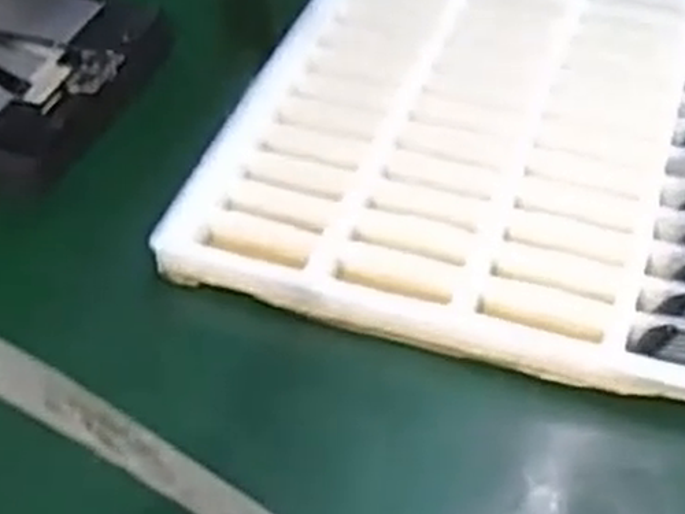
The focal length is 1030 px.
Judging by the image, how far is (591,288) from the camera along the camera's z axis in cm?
51.7

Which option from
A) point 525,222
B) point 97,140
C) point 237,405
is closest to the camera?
point 237,405

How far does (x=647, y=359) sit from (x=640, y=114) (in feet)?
0.592

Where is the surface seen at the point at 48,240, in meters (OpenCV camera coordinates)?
(-0.161, -0.010, 0.602)

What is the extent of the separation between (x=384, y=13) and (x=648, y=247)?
0.867ft

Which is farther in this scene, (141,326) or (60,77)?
(60,77)

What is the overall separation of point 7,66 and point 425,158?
27.8 cm

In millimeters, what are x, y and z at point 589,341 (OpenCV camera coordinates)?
(123, 42, 503)

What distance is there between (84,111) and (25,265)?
0.118 meters

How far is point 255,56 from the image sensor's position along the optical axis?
66.9 centimetres

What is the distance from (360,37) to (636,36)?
183 millimetres

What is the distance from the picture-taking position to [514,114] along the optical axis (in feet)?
2.051

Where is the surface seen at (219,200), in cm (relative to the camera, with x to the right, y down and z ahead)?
(-6.7, -3.2, 58.7)

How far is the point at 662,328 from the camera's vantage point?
1.637 feet

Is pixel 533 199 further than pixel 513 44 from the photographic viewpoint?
No

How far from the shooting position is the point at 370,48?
0.673 metres

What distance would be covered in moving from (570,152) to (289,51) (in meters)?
0.197

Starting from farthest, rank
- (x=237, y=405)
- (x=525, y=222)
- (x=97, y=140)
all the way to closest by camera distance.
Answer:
(x=97, y=140) → (x=525, y=222) → (x=237, y=405)

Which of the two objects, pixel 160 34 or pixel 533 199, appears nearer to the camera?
pixel 533 199

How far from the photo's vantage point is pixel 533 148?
0.603 m

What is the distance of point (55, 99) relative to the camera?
0.662 meters

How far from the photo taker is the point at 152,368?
53.3cm

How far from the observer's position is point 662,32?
2.129 feet
